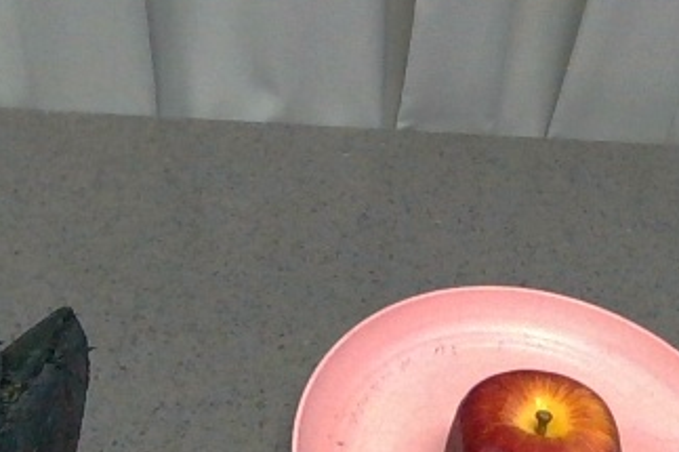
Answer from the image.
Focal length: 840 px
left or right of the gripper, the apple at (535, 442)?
right
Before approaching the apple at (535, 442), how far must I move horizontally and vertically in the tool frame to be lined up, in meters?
right: 0.066 m; down: 0.197 m
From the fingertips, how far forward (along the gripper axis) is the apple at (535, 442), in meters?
about 0.165 m
